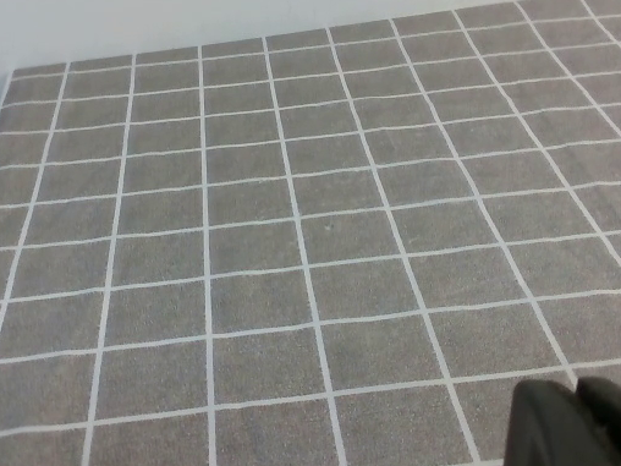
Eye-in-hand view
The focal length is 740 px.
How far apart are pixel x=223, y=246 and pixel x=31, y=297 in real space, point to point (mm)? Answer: About 100 millimetres, straight-line.
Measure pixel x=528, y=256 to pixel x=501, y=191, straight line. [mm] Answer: About 55 millimetres apart.
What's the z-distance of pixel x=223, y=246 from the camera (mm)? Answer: About 388 millimetres.
